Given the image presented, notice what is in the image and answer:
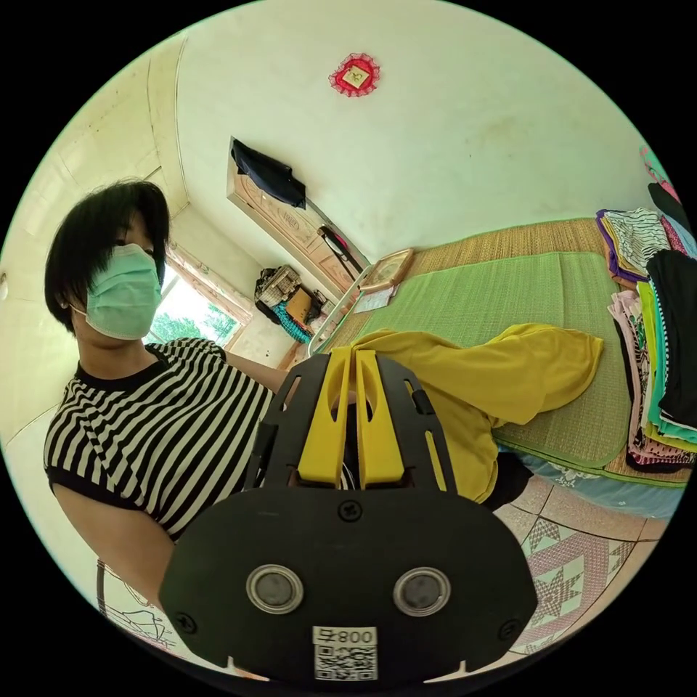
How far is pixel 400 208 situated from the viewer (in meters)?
1.124

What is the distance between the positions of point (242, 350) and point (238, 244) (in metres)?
2.010

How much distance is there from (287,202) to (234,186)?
4.520 ft

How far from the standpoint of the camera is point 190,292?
2.951m

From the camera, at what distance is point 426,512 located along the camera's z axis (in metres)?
0.043

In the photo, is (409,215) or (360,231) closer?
(409,215)

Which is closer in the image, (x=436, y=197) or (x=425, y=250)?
(x=436, y=197)

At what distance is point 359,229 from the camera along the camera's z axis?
1.509 m

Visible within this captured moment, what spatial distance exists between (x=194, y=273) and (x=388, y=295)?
3.610 m

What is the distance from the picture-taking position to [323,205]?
4.762 ft

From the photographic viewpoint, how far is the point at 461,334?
0.717 meters

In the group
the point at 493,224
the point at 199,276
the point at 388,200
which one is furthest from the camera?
the point at 199,276

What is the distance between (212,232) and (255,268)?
1.175 metres

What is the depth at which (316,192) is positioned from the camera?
4.423 feet

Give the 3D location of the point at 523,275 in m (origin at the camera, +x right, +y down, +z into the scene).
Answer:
(0.692, -0.314, 0.607)

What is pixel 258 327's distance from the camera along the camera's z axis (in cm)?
350.4

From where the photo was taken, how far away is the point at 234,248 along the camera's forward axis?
10.383 ft

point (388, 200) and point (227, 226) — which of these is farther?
point (227, 226)

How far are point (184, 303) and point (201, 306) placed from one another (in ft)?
1.195

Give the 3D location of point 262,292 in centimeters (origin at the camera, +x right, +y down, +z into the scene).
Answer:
(-131.3, -91.3, 277.1)

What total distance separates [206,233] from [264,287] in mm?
1973

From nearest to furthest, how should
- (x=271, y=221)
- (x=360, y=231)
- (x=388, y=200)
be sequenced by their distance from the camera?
1. (x=388, y=200)
2. (x=360, y=231)
3. (x=271, y=221)

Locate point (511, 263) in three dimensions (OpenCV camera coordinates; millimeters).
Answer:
(708, -396, 679)
